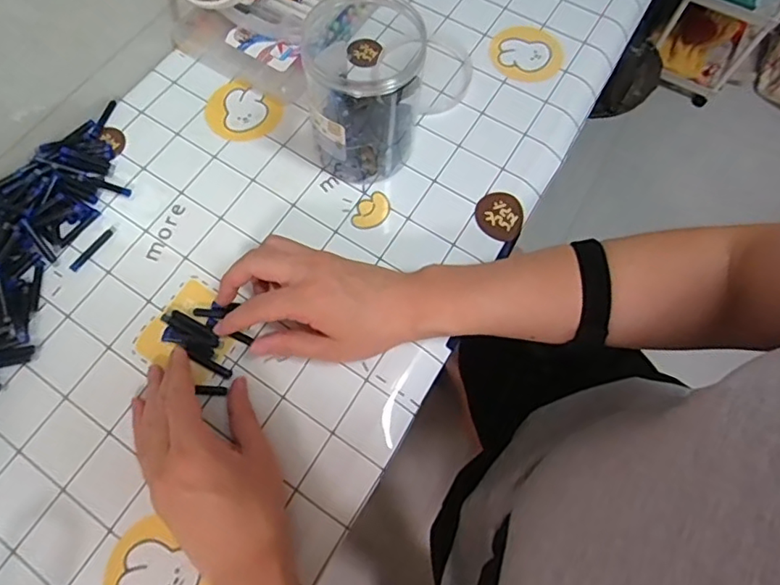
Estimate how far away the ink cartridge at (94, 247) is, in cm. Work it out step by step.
Edge pixels: (70, 270), (114, 228)
Real size ≈ 5.5 cm
Size in pixels = √((114 - 70)² + (270 - 228)²) = 61 px
Focal length ≈ 560 px
Distance = focal length × real size / size in pixels = 560 × 5.5 / 61 = 50.5 cm
